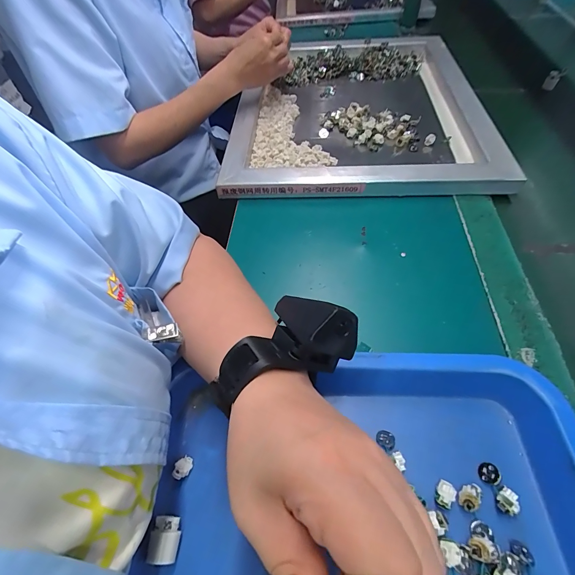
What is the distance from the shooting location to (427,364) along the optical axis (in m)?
0.28

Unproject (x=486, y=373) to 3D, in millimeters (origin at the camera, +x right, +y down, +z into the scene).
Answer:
(169, 73, 273)

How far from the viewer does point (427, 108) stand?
563mm

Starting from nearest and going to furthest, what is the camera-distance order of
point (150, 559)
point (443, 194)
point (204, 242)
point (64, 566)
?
point (64, 566), point (150, 559), point (204, 242), point (443, 194)

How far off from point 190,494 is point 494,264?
39.9cm

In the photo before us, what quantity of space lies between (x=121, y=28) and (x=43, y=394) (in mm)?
562

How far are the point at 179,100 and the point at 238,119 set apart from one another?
10.7 cm

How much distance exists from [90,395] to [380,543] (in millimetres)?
150

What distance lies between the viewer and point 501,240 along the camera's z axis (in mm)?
396

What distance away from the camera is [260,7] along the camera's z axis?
118.6 cm

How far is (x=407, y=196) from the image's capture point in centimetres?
45.6

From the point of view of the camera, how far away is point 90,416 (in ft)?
0.54

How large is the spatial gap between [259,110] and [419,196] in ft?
1.11

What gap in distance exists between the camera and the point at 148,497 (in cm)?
18.6

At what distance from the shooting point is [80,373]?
168 mm

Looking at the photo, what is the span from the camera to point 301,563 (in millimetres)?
121

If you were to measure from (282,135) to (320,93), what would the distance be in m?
0.20

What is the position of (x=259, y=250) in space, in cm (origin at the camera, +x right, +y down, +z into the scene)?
(-4.6, -6.1, 52.6)

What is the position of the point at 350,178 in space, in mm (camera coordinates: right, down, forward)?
(87, -150, 445)

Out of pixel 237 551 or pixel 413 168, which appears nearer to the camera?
pixel 237 551

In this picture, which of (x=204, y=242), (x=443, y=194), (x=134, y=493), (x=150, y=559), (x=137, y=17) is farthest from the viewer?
(x=137, y=17)

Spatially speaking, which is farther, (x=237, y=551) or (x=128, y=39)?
(x=128, y=39)

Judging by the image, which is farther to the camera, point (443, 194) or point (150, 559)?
point (443, 194)
